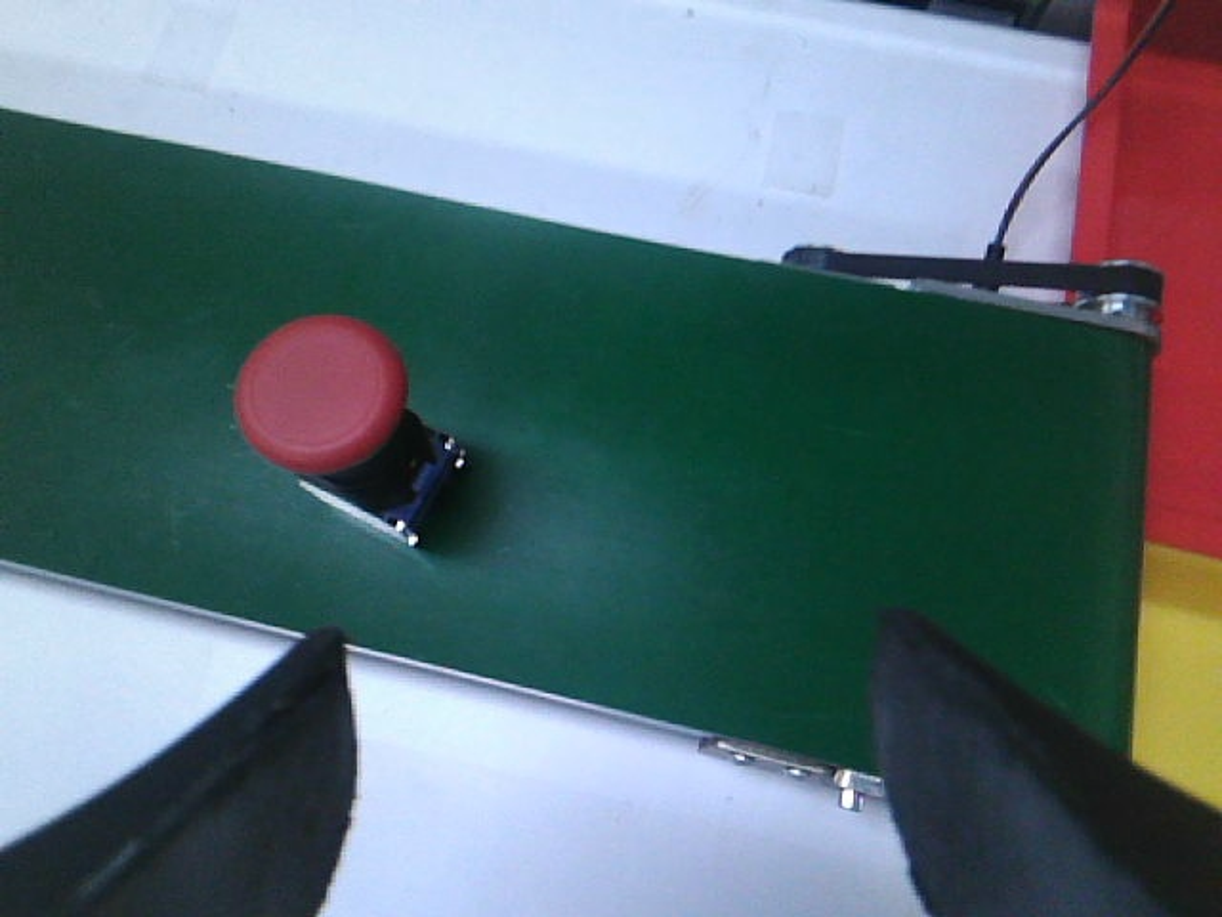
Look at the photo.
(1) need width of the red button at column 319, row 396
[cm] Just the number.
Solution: 3.7
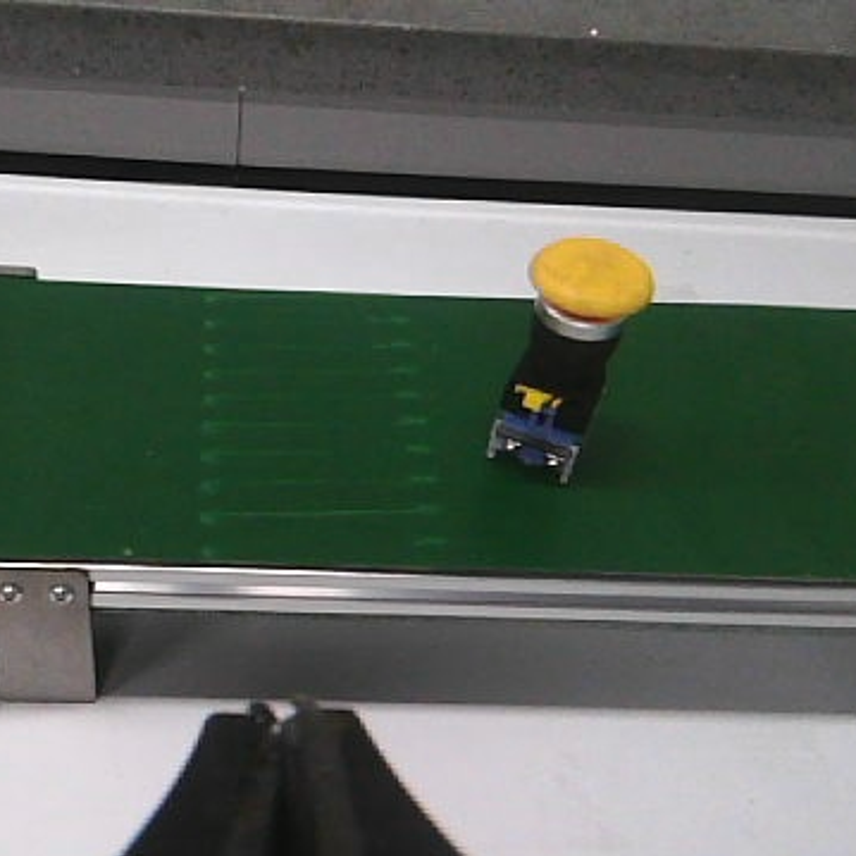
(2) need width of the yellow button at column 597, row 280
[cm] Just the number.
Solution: 3.6
